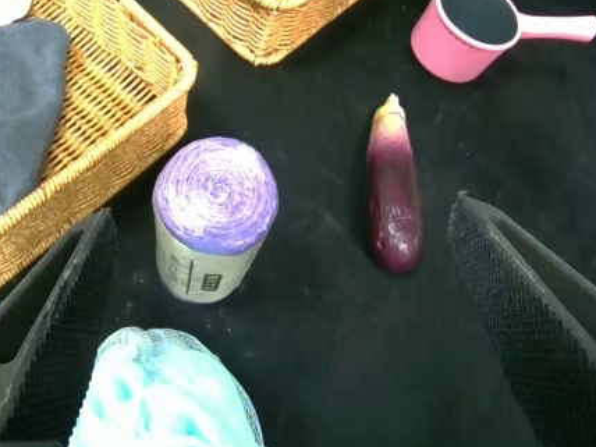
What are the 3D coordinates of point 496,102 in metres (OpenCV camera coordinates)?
(0.197, -0.122, 0.479)

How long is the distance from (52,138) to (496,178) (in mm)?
380

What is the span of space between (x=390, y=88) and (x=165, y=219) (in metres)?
0.301

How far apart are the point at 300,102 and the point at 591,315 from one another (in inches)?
13.46

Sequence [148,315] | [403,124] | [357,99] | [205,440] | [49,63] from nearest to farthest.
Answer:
[205,440], [148,315], [49,63], [403,124], [357,99]

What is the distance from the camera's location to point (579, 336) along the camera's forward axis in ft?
0.269

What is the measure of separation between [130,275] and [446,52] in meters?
0.346

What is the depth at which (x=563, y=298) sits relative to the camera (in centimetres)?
9.2

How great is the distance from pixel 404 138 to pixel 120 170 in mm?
224

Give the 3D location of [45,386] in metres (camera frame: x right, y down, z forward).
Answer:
(-0.044, 0.029, 0.074)

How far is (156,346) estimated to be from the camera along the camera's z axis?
0.773 ft

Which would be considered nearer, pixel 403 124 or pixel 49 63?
pixel 49 63

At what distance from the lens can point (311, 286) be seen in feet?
1.105

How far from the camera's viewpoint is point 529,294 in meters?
0.092

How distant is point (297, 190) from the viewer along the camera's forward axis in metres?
0.365

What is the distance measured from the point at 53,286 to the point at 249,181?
0.483 ft

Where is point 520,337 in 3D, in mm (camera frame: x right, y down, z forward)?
(45, 23, 97)

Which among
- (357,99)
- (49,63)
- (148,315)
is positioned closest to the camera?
(148,315)

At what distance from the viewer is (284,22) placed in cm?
37.3

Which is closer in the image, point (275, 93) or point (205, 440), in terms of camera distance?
point (205, 440)

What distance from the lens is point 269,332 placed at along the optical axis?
0.313 metres

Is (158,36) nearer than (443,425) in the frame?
Yes

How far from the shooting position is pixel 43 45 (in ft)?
1.047
